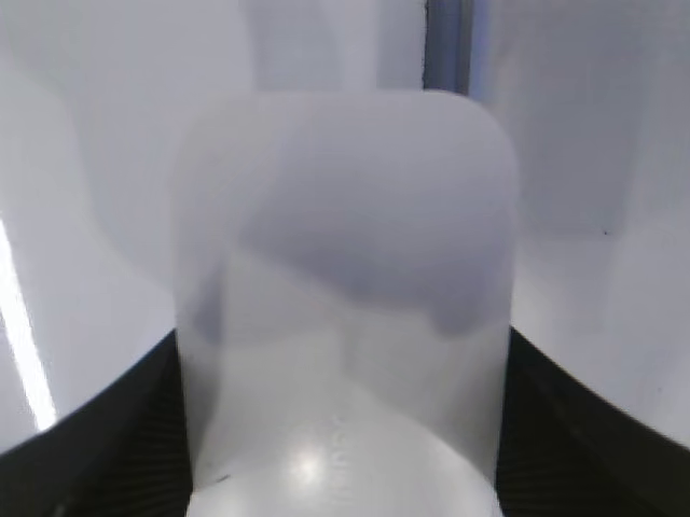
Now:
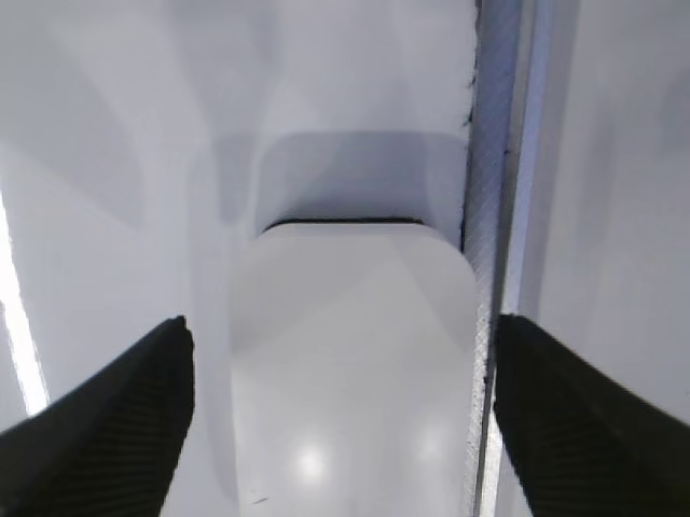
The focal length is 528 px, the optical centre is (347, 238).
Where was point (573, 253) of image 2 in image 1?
[534, 52]
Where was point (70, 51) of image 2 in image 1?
out of view
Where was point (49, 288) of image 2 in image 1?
[32, 92]
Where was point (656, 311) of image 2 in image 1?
[614, 114]
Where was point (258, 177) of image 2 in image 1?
out of view
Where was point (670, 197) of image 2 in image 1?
out of view
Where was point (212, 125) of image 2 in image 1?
out of view
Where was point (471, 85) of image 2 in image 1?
out of view
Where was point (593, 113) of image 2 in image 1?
out of view
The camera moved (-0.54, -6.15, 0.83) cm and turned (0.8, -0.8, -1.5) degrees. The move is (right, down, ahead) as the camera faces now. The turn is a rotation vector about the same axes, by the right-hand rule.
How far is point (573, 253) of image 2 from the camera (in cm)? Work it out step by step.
In image 1: (534, 52)
Lens distortion: small
Without the rotation = (534, 52) rotated by (-0.8, 0.8, 1.5) degrees = (546, 64)
Shift in y = 64 − 253 = -189 px
Pixels from centre = 64 − 238 = -174 px
Depth = (focal length × move down − pixels from centre × move ahead) ÷ shift = (528 × (-6.15) − (-174) × 0.83) ÷ (-189) = (-3247.2 − (-144.42)) ÷ (-189) = -3102.78 ÷ (-189) = 16.4 cm
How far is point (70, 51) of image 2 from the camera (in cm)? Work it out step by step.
In image 1: out of view, so can't triangulate
Depth by eye ≈ 13.8 cm
